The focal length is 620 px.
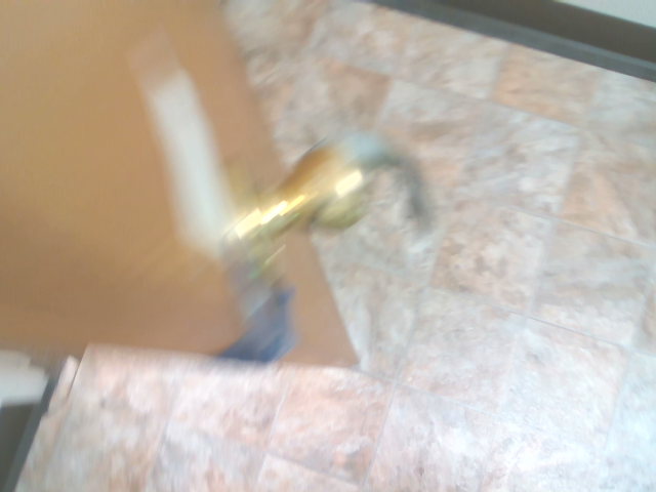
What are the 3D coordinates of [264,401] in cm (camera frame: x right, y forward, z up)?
(-12.5, 121.2, -31.4)

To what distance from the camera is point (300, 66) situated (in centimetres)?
134.5

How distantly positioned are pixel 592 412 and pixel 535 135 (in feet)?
1.816

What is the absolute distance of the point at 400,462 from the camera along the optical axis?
3.851ft

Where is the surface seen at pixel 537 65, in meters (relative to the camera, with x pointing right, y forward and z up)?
(0.438, 1.317, 0.368)

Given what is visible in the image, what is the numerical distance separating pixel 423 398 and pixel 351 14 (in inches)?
32.42

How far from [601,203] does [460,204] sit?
0.275 metres

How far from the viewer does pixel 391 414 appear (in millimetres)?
1192

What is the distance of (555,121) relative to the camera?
4.233ft

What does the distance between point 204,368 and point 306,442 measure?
246 mm

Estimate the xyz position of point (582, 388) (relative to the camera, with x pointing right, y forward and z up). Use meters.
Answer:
(0.477, 1.182, -0.281)

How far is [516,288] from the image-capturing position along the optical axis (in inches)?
48.27

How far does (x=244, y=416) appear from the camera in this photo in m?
1.209

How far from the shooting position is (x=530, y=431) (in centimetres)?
117.2

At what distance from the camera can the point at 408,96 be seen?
1318 mm

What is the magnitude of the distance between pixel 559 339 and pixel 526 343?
62mm

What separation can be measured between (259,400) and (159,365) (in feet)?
0.698

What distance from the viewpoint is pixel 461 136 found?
4.243 ft
